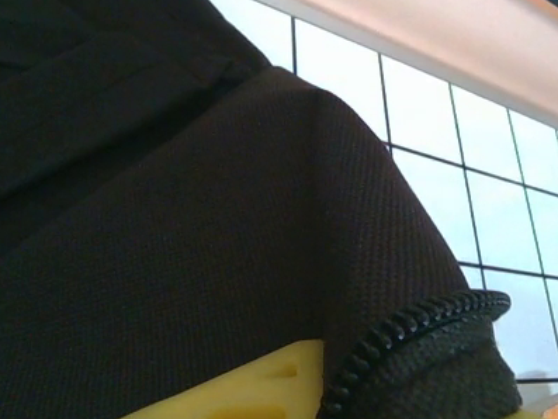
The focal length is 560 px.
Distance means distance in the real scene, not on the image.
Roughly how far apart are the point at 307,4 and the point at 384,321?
0.46 meters

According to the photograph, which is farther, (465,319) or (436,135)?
(436,135)

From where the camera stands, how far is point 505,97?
62.5 cm

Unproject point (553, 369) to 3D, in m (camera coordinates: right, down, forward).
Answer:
(0.258, 0.150, 0.514)

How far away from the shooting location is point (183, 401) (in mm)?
74

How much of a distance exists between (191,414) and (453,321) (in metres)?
0.03

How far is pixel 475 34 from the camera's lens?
0.56 metres

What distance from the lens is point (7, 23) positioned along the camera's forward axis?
27.7cm

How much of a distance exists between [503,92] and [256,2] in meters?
0.34

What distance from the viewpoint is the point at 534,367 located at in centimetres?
50.0

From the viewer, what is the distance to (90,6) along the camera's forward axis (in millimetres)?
302

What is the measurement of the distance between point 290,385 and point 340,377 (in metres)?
0.01

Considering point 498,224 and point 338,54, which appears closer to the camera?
point 338,54

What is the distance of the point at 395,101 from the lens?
51.0 cm

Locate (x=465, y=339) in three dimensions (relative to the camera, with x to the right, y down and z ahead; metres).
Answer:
(0.023, 0.016, 0.068)

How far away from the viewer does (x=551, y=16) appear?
53.0 cm

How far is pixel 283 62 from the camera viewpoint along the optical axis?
0.45 m

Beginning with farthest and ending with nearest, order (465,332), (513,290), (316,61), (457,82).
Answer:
(457,82)
(513,290)
(316,61)
(465,332)

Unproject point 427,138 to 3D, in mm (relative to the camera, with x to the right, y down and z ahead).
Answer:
(142, -68, 518)

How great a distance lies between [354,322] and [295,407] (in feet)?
0.04

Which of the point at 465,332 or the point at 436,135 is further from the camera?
the point at 436,135

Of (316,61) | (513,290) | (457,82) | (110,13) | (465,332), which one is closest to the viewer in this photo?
(465,332)

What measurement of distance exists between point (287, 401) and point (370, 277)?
0.066 feet
